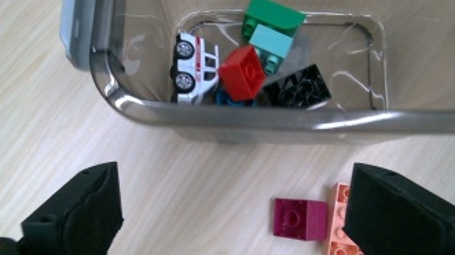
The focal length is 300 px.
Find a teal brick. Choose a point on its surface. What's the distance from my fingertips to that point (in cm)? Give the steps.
Where the fingertips would meet: pixel (232, 184), depth ≈ 11.4 cm
Teal brick: pixel (270, 41), depth ≈ 24.1 cm
Forward = object depth - fingertip depth = 24.1 - 11.4 = 12.7 cm
Right of the fingertips ≈ 4.1 cm
Down from the fingertips ≈ -10.7 cm
Straight-line distance = sqrt(forward^2 + right^2 + down^2) = sqrt(12.7^2 + 4.1^2 + (-10.7)^2) = 17.1 cm
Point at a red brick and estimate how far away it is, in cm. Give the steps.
Position in the image: (243, 71)
Opposite edges: (232, 51), (252, 100)
Apparent span = sqrt((252 - 232)^2 + (100 - 51)^2) = 53 px
True span ≈ 4.4 cm
Distance = focal length * true span / apparent span = 300 * 4.4 / 53 = 24.9 cm
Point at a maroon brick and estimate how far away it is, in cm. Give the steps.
Position in the image: (297, 218)
Opposite edges: (274, 218), (326, 221)
Apparent span = sqrt((326 - 274)^2 + (221 - 218)^2) = 52 px
True span ≈ 4.2 cm
Distance = focal length * true span / apparent span = 300 * 4.2 / 52 = 24.2 cm
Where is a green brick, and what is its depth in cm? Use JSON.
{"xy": [272, 15], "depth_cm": 24.4}
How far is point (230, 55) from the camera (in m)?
0.245
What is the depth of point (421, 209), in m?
0.070
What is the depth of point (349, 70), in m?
0.274
